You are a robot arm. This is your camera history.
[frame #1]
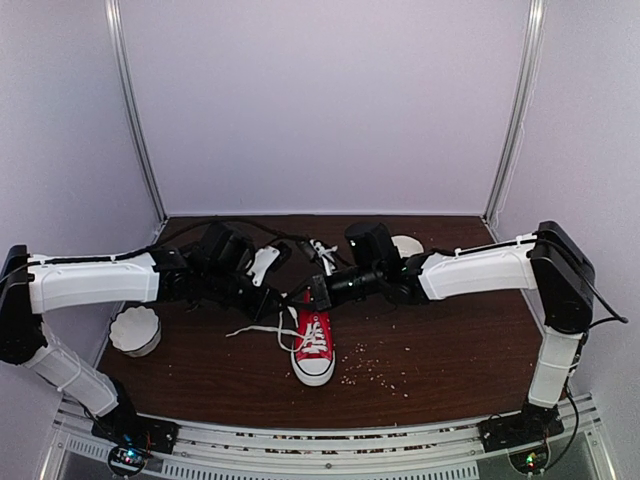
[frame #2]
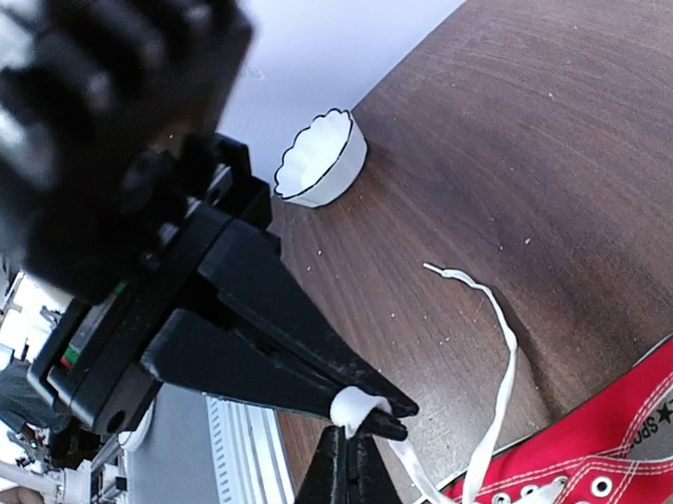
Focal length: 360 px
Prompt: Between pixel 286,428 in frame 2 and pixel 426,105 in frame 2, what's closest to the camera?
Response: pixel 286,428 in frame 2

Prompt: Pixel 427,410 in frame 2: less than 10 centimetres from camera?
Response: no

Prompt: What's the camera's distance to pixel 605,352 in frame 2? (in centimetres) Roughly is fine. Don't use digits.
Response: seventeen centimetres

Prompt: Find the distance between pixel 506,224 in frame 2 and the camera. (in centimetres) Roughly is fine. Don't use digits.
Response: twenty-six centimetres

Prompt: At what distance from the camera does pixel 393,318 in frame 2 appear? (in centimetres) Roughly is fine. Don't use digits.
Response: thirty centimetres

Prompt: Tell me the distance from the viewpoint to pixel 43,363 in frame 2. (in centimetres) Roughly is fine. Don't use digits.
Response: seven centimetres

